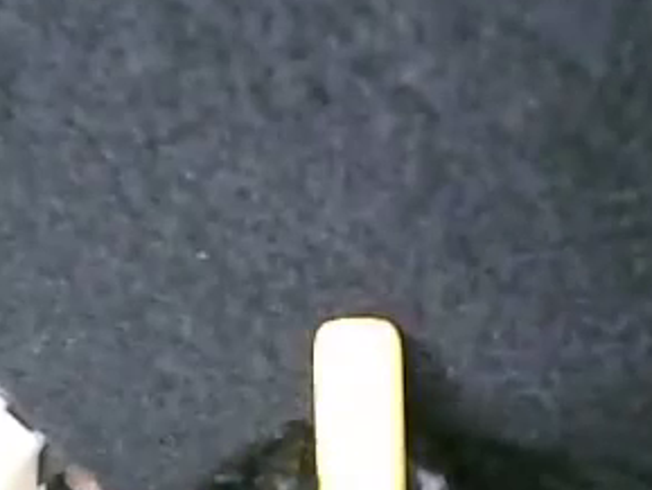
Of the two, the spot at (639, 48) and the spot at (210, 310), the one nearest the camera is the spot at (639, 48).
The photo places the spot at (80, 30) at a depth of 99 mm.
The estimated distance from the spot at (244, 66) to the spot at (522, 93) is 26 mm.
